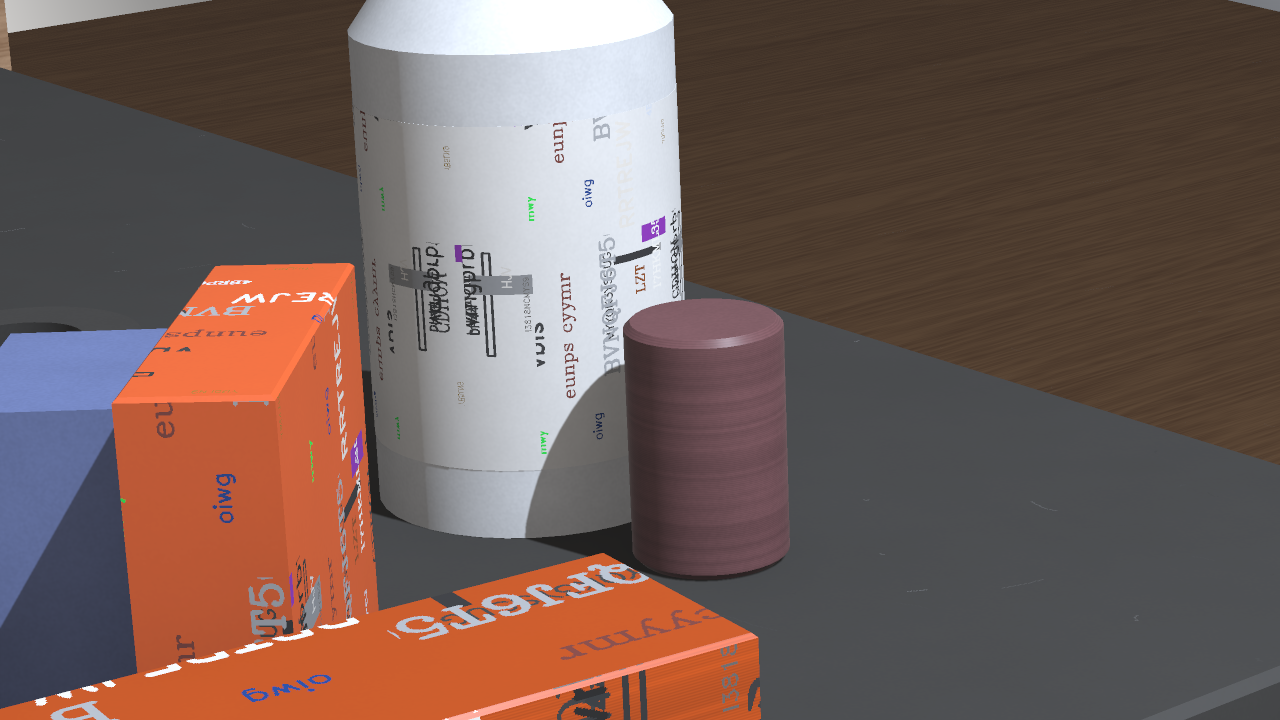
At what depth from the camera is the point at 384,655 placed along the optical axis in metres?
0.478

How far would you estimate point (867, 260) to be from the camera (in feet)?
12.419

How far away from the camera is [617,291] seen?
0.630 metres

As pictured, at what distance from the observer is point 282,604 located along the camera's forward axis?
499 mm

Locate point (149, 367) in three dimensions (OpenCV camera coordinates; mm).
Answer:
(-82, 1, 506)

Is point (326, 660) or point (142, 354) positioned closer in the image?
point (326, 660)

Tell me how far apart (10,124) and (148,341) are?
49.2 cm

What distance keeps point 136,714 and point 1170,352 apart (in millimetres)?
2983

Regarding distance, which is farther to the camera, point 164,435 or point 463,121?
point 463,121

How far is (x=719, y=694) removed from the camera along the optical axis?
47.9 cm

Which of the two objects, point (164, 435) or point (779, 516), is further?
point (779, 516)

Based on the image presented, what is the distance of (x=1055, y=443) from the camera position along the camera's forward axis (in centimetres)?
68.3

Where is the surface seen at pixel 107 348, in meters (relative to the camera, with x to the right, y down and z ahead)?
(-0.101, -0.002, 0.579)

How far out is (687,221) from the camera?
4.006 meters

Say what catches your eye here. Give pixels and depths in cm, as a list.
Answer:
- cylinder (707,438): 60.1 cm

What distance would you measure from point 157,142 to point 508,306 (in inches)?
16.48

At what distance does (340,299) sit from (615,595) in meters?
0.087

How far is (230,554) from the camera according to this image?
1.629 feet
